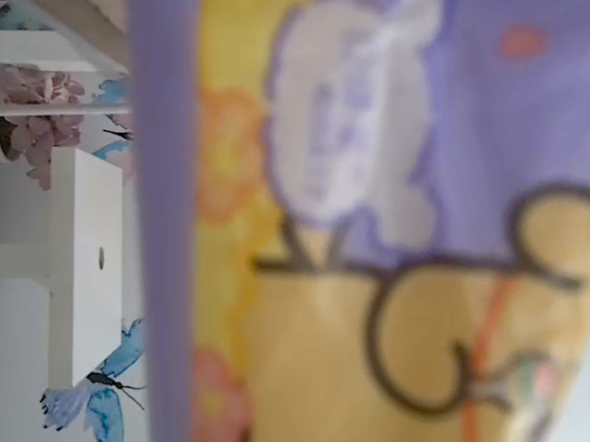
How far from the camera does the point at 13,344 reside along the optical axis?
0.578 metres

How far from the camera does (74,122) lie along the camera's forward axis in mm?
507

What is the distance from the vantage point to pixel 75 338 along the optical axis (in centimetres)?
40.7

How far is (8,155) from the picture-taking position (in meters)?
0.496

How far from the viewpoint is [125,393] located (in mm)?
586

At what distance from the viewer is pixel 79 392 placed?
0.582 m

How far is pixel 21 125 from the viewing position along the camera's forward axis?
0.477m
